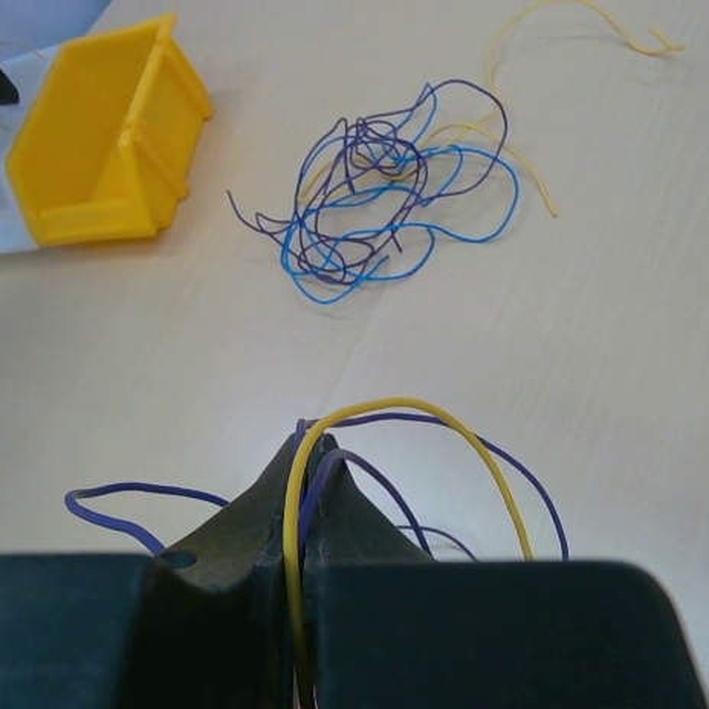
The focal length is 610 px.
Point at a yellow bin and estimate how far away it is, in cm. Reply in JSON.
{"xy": [101, 153], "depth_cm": 54.5}
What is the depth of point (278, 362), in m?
0.388
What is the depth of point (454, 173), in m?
0.403
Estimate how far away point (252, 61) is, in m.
0.542
